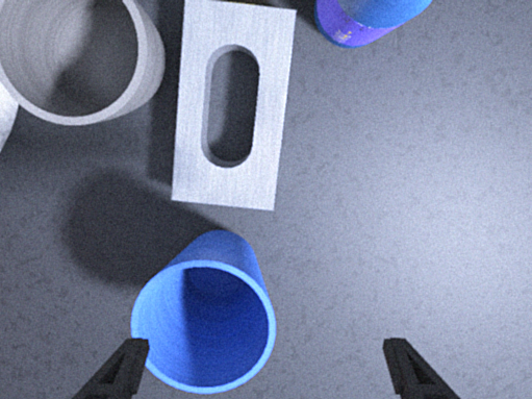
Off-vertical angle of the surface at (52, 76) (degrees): 6
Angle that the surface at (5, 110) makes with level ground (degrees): 85
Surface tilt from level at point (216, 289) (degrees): 0
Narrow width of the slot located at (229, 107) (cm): 3.0
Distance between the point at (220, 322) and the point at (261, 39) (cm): 16.9
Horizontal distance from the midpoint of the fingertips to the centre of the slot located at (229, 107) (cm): 7.8
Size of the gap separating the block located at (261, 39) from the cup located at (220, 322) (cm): 2.0
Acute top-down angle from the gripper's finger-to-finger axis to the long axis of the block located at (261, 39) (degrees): 84
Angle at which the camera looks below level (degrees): 78
